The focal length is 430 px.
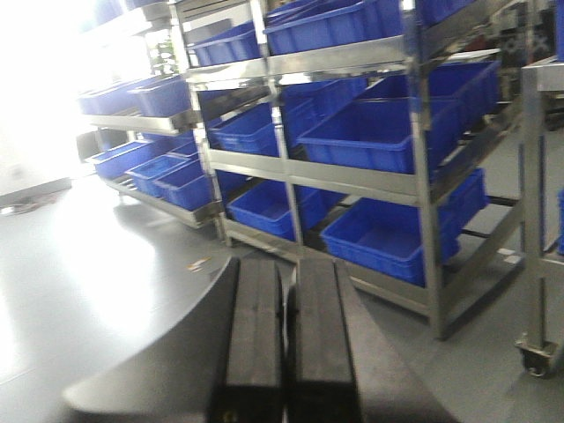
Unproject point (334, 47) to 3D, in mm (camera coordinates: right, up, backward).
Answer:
(198, 468, -1406)

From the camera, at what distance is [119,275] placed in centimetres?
238.5

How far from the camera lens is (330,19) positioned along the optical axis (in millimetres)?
1371

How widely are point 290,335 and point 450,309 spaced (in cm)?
156.3

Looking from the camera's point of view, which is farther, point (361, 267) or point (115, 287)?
point (115, 287)

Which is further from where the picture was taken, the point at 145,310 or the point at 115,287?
the point at 115,287

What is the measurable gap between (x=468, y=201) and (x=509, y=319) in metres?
0.450

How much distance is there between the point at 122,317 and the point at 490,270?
5.255 ft

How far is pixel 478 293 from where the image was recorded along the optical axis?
5.494ft

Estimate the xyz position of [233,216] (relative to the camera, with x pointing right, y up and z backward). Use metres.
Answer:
(-0.219, -0.132, -2.393)

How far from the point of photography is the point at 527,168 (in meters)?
1.073

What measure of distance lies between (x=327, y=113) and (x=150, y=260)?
1.299m

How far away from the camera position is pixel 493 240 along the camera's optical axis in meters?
1.652

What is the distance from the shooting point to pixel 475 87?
151.7 cm

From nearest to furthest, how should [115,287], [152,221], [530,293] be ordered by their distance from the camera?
[530,293]
[115,287]
[152,221]

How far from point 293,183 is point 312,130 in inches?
10.27

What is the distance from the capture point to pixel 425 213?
134.9 cm

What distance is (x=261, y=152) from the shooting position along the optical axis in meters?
1.960

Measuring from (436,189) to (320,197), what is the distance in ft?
2.774

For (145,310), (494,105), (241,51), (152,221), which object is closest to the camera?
(494,105)

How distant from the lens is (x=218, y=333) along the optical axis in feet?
0.261

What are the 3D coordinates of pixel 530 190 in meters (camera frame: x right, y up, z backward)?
(0.643, 0.004, -1.093)
